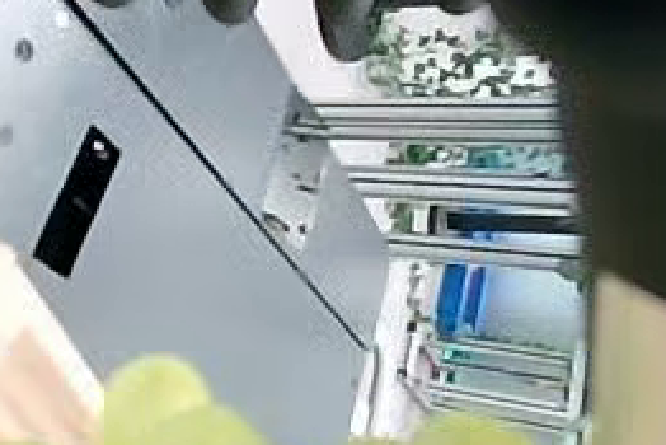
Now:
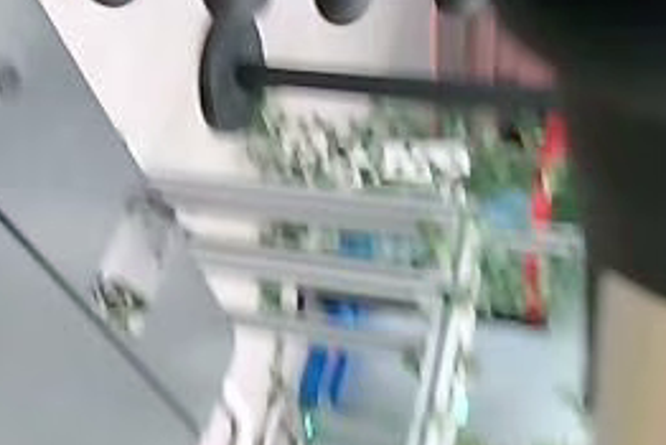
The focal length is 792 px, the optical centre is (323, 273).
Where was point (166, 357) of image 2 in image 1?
[329, 276]
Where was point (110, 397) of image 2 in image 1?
[282, 310]
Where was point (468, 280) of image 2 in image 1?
hidden
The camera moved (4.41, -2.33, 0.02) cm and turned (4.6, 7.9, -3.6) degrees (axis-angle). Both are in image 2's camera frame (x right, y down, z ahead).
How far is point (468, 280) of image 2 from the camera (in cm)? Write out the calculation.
In image 1: hidden, so can't triangulate
Depth ~ 112.0 cm
